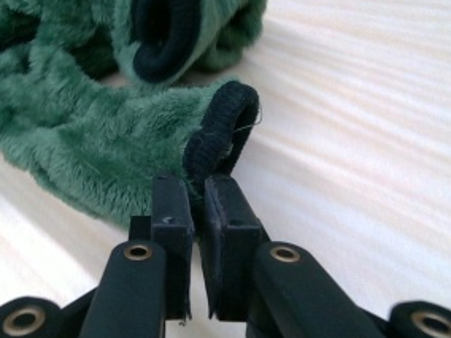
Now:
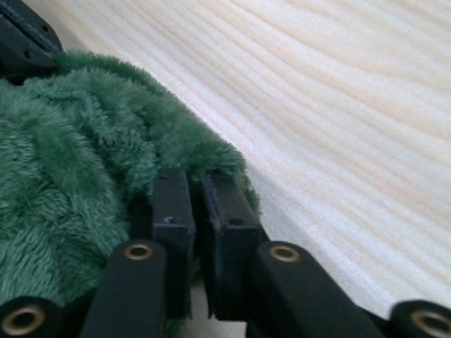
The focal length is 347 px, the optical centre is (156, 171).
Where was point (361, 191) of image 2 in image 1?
[273, 20]
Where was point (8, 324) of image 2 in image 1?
on the gripper
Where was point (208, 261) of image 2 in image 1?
on the gripper
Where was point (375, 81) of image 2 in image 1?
out of view
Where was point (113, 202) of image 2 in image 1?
out of view
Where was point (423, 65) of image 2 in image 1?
out of view
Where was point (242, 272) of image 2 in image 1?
on the gripper
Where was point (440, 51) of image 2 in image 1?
out of view
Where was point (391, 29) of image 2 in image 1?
out of view
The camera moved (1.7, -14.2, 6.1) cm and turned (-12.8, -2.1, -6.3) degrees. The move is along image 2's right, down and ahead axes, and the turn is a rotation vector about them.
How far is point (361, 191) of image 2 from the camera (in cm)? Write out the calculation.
Match in image 1: (273, 20)
Lens distortion: small
Without the rotation = (273, 20) rotated by (12.8, 2.1, 6.3) degrees = (327, -70)
Parallax in y = -70 - 191 = -261 px
Pixels from centre = -70 - 171 = -241 px
Depth = (focal length * move down - pixels from centre * move ahead) / parallax = (347 * (-14.2) - (-241) * 6.1) / (-261) = (-4927.4 - (-1470.1)) / (-261) = -3457.3 / (-261) = 13.2 cm
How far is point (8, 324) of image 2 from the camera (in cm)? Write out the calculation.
Match in image 1: it moves with the camera, so can't triangulate
Depth: about 5.2 cm
